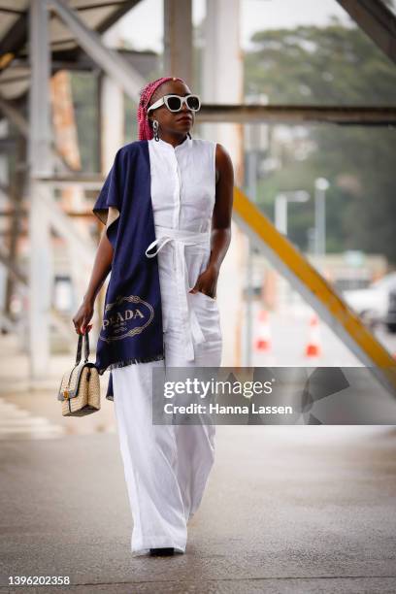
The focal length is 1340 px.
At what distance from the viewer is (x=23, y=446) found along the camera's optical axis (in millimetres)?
8500

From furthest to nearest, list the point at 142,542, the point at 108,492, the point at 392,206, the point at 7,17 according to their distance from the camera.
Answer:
1. the point at 392,206
2. the point at 7,17
3. the point at 108,492
4. the point at 142,542

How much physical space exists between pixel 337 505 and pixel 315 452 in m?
2.05

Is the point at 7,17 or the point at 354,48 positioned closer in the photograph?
the point at 7,17

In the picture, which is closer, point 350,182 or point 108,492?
point 108,492

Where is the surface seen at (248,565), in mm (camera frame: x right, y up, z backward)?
(184, -967, -4844)

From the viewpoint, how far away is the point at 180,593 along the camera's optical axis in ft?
14.4

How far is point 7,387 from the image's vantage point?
1294 centimetres

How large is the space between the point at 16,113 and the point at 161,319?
43.4 ft

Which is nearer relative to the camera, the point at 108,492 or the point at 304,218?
the point at 108,492

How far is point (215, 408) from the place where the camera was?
5.27 metres

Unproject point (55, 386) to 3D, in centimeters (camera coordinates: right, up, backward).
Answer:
(-137, -87, -1295)

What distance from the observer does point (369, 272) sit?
65.4 m

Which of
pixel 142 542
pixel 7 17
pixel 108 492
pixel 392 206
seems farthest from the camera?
pixel 392 206

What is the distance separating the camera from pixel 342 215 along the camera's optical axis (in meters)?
75.9

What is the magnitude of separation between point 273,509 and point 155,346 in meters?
1.41

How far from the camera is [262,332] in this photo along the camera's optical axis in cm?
1981

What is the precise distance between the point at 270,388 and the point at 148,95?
4.28 ft

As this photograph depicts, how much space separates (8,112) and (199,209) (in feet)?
42.5

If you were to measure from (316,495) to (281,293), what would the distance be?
54678mm

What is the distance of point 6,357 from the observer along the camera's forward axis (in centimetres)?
1786

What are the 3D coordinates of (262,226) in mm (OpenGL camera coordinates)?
(375, 409, -7805)

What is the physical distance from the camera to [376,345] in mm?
7898
